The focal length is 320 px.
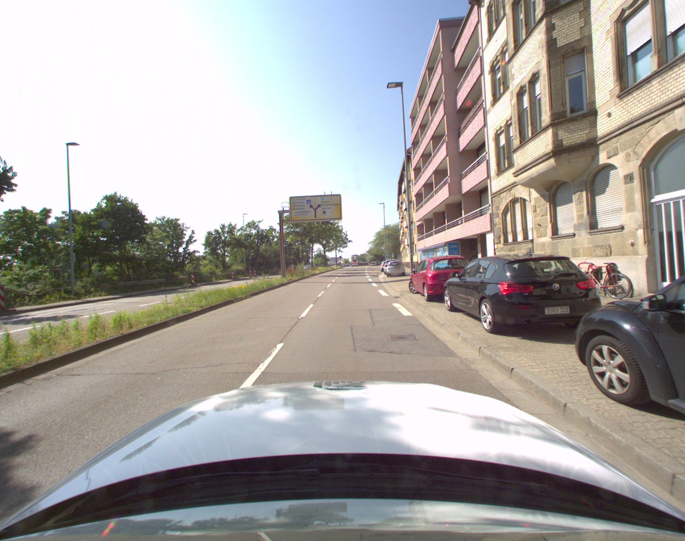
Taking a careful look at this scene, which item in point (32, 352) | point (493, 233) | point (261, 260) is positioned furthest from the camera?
point (261, 260)

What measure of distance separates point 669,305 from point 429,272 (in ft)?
26.3

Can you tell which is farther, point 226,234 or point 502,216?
point 226,234

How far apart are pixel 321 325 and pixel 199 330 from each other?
296cm

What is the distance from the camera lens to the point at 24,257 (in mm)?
22469

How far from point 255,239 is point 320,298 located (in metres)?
46.7

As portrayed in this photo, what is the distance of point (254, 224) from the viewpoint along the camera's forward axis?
60080 millimetres

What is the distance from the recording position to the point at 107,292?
22.8 metres

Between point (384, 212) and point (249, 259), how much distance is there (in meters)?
26.3

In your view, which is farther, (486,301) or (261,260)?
(261,260)

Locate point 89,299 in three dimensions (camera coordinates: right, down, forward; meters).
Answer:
(-15.87, 1.78, 19.54)

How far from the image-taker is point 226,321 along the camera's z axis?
8714 millimetres

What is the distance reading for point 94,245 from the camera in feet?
82.0

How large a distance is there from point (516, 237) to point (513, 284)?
405 inches

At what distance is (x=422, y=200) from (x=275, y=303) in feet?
85.2

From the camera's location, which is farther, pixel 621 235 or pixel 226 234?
pixel 226 234

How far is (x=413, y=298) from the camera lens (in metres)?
11.9

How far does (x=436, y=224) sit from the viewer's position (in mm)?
29885

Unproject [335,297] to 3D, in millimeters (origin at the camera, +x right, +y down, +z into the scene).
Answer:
(-367, 1202, 14663)

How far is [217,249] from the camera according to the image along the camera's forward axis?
1800 inches

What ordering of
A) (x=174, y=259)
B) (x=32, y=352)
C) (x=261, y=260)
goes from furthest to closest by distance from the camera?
(x=261, y=260) > (x=174, y=259) > (x=32, y=352)

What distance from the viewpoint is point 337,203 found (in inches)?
1069

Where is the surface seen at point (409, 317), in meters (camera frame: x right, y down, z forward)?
(1.80, 1.26, 8.78)
